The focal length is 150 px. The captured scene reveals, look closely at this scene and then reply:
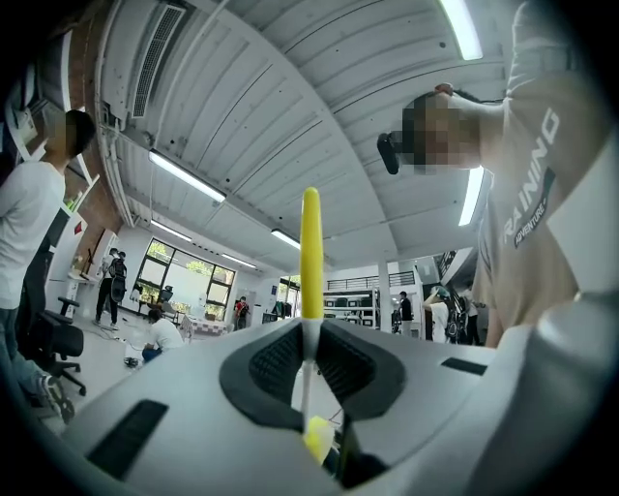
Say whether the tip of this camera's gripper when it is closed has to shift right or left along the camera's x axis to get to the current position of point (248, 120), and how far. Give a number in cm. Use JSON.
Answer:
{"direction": "left", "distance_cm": 63.8}

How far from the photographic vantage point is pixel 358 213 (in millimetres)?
2429

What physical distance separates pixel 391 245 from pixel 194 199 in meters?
4.247

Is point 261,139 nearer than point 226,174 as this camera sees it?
Yes

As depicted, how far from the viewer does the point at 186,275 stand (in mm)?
4096

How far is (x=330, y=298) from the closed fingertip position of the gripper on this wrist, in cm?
375.6

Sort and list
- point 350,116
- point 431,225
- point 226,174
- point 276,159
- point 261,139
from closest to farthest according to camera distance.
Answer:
point 350,116 → point 261,139 → point 276,159 → point 226,174 → point 431,225

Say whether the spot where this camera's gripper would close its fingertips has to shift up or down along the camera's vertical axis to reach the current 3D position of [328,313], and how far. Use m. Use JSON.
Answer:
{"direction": "down", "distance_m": 1.666}

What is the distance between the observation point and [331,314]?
3.421 meters

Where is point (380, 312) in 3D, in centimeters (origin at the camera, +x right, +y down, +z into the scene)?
(167.4, 151.3, 293.6)

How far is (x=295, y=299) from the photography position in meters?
5.224

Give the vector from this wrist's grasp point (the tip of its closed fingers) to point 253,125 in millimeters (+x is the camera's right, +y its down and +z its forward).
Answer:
(-584, -1365, 1158)

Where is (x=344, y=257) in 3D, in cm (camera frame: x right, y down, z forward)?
(108.3, 32.4, 407.0)

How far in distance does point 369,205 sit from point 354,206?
9.98 inches

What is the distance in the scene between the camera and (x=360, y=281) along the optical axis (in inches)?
246.38

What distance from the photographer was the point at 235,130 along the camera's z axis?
1306mm

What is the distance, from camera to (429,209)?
2019 mm

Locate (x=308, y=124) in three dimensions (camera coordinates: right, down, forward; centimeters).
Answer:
(1.3, -125.7, 125.2)

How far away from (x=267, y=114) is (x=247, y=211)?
1586 mm

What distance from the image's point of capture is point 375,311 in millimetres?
2714

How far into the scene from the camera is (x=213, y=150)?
1.525 m

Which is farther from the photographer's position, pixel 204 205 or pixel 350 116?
pixel 204 205

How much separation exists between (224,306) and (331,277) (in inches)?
185.64

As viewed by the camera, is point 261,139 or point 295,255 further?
point 295,255

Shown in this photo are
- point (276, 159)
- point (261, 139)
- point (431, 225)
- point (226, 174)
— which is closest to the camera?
point (261, 139)

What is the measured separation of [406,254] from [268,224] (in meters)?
3.277

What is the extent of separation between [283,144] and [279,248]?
282.9 cm
